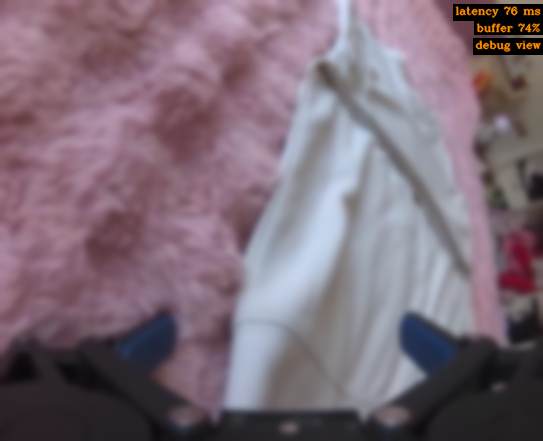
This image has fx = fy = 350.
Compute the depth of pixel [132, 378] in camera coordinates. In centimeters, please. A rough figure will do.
~7 centimeters
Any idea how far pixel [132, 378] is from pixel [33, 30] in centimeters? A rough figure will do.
~12 centimeters
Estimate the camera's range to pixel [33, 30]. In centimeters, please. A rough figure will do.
~9 centimeters
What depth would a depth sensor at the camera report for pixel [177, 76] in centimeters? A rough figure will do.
~16 centimeters
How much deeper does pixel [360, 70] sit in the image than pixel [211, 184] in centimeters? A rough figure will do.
~23 centimeters
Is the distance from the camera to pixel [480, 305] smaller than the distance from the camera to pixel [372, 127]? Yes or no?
No
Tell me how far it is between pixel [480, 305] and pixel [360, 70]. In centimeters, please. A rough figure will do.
~42 centimeters
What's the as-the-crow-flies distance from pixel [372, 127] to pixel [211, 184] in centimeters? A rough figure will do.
~25 centimeters
